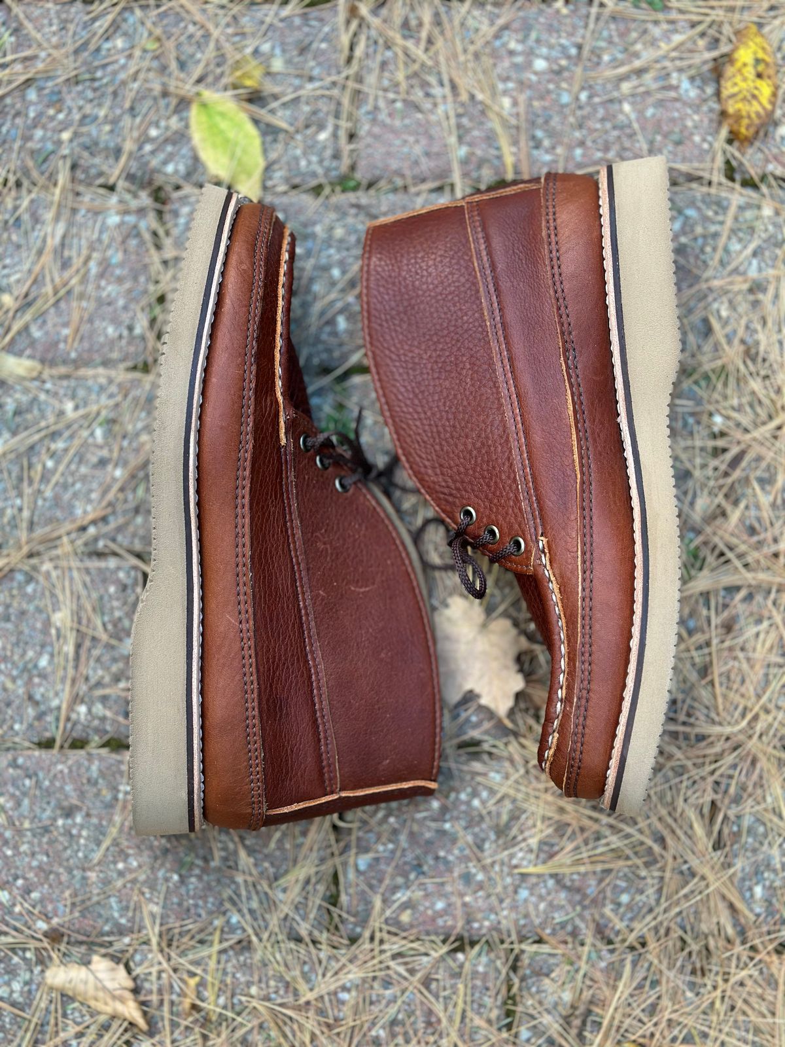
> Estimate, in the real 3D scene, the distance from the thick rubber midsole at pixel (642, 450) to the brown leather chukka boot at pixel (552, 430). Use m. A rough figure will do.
Just about 0.04 metres.
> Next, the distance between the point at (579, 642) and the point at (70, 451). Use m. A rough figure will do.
Close to 0.29 metres.
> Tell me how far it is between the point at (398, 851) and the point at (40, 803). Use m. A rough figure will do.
The distance is about 0.19 metres.
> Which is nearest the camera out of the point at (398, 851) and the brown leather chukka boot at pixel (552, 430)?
The brown leather chukka boot at pixel (552, 430) is closer.
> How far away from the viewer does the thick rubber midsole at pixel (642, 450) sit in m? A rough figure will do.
0.53 metres or so.
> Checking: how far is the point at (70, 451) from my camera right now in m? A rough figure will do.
0.62 metres from the camera.
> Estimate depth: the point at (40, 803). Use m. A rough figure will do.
That's 0.62 metres.
